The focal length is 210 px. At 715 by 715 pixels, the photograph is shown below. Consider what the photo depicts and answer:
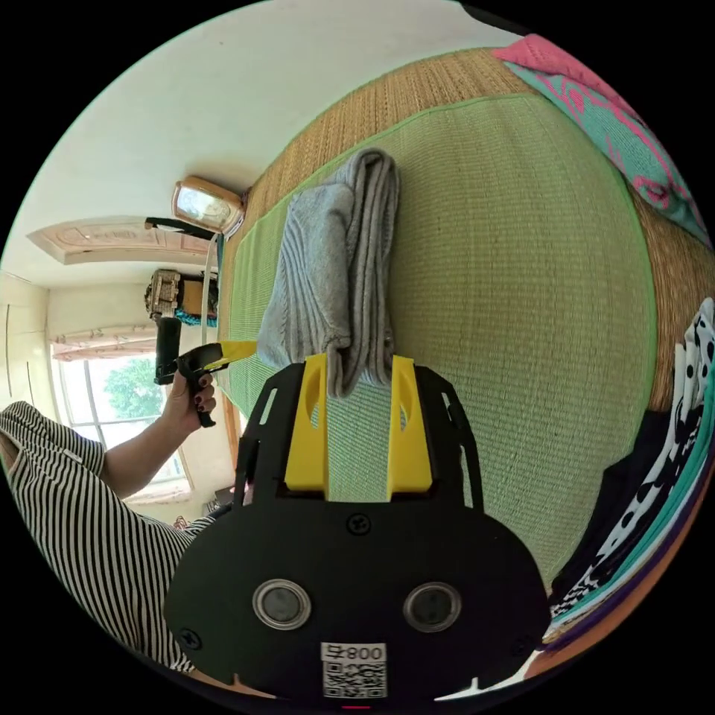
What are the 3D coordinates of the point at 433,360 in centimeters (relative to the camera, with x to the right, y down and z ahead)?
(7.6, -0.3, 20.8)

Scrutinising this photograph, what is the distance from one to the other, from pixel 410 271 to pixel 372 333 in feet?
0.277

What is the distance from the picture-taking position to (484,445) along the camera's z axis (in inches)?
6.77

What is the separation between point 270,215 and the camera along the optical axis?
0.472 meters

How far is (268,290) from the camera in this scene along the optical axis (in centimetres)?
47.9

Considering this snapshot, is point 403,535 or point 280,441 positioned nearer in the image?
point 403,535

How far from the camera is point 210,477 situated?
2667 mm

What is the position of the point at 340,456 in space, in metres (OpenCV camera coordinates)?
(-0.031, 0.148, 0.310)

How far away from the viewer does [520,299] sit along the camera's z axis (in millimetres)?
145

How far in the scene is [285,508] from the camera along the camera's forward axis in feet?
0.153

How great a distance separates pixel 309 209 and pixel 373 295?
0.169 m

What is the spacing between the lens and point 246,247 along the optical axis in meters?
0.618

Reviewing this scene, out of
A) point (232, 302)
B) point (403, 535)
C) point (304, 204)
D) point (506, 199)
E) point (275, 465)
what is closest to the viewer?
point (403, 535)

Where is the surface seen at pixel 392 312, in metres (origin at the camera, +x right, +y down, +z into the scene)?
(0.037, -0.060, 0.238)

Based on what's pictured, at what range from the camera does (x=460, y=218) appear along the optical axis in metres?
0.170

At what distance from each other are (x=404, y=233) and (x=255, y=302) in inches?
19.19

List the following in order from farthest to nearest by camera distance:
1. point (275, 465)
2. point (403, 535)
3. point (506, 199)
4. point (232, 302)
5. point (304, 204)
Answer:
point (232, 302) > point (304, 204) > point (506, 199) > point (275, 465) > point (403, 535)

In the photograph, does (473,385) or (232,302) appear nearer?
(473,385)

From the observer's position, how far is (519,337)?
149 mm

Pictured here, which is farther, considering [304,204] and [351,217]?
[304,204]

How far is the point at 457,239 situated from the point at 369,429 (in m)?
0.249

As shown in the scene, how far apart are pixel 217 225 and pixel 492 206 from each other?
117.6 centimetres

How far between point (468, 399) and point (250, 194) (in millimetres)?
1018
